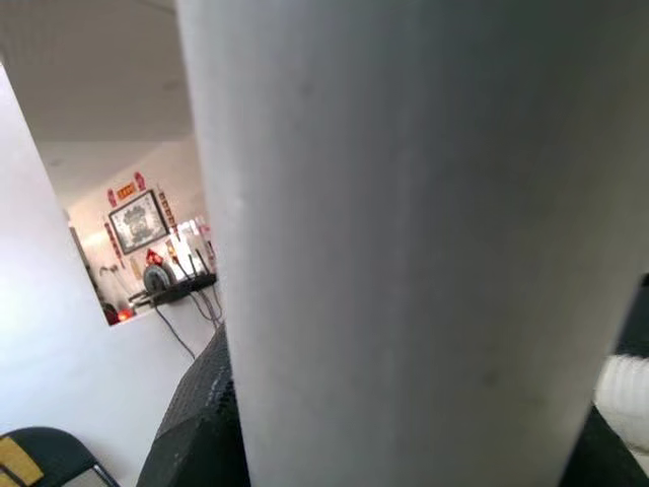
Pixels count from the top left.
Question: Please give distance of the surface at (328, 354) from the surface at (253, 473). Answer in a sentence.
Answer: The surface at (253, 473) lies at a distance from the surface at (328, 354) of about 0.027 m.

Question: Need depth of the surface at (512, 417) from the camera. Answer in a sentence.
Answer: The distance from the camera to the surface at (512, 417) is 0.058 m.

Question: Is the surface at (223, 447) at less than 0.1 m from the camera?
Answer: Yes

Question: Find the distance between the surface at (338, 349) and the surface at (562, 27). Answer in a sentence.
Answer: Between the surface at (338, 349) and the surface at (562, 27), the distance is 0.045 m.

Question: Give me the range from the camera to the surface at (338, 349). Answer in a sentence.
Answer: The camera is separated from the surface at (338, 349) by 0.055 m.

